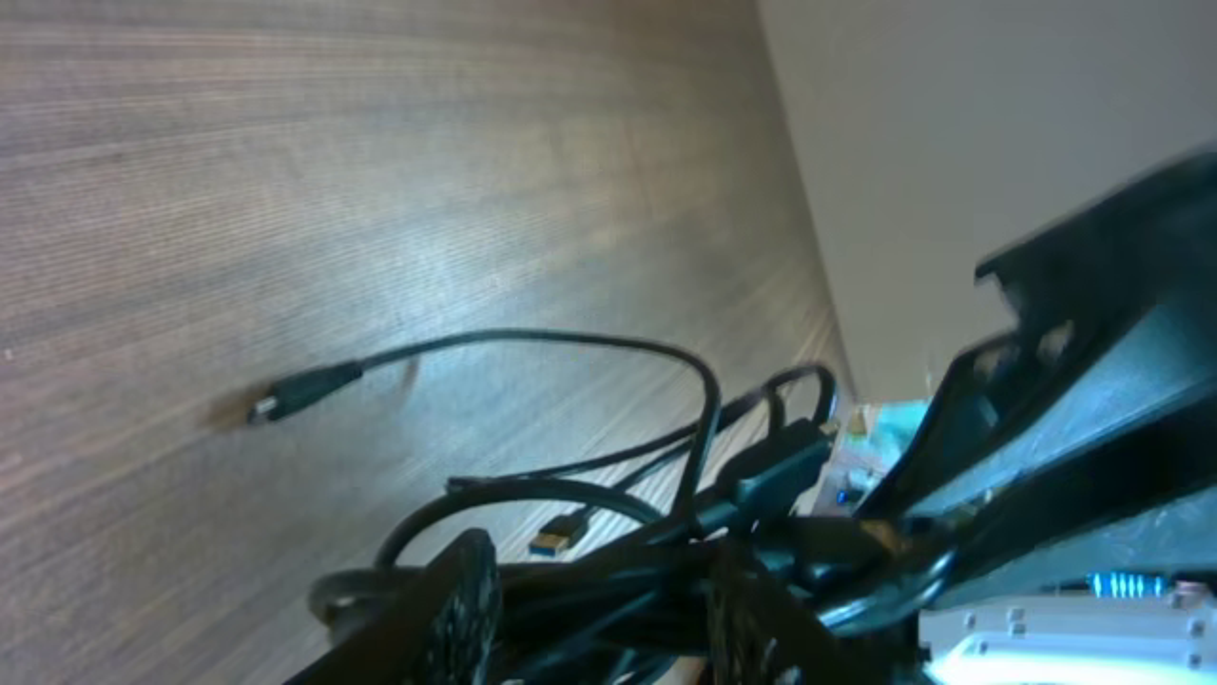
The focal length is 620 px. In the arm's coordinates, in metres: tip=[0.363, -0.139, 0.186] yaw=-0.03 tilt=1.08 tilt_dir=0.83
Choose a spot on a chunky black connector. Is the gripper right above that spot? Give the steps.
Chunky black connector: at (293, 392)
Going straight down, the gripper lands at: (163, 532)
Offset right in the picture ≈ 0.037 m
Offset up in the picture ≈ 0.057 m
Picture right, in the arm's axes = (cos(yaw), sin(yaw)) = (cos(-0.03), sin(-0.03)) = (1.000, -0.030)
Picture up, in the arm's axes = (-sin(yaw), cos(yaw)) = (0.030, 1.000)
Move = offset right · picture right + offset up · picture up = 0.037 · (1.000, -0.030) + 0.057 · (0.030, 1.000) = (0.039, 0.056) m
Target = tip + move = (0.363, -0.139) + (0.039, 0.056) = (0.402, -0.083) m
Distance to move = √(0.039² + 0.056²) = 0.068 m
Lined up (within 0.02 m)? 0.068 ≥ 0.02, so no
